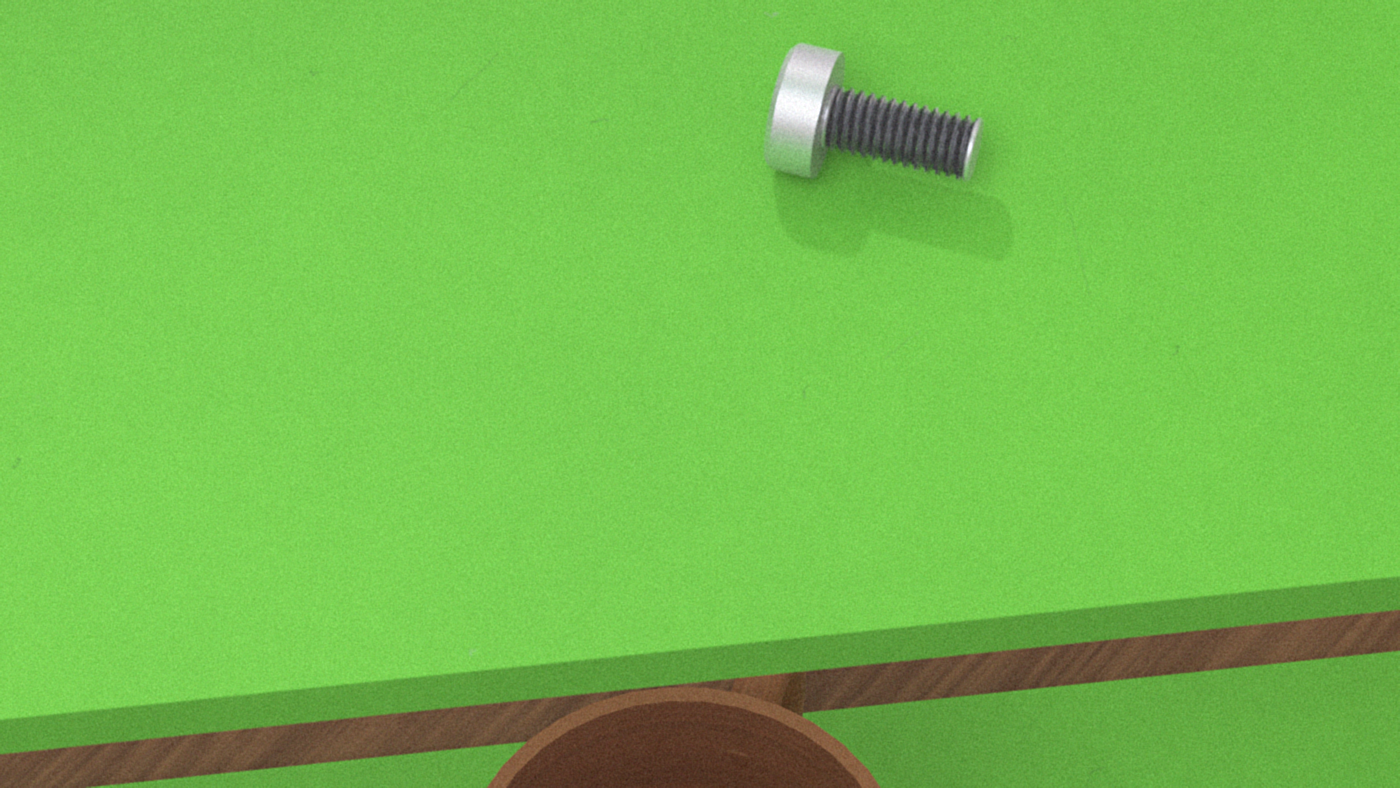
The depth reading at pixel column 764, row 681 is 791 mm.
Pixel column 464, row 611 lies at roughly 576 mm from the camera.
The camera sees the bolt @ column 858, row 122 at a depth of 614 mm.
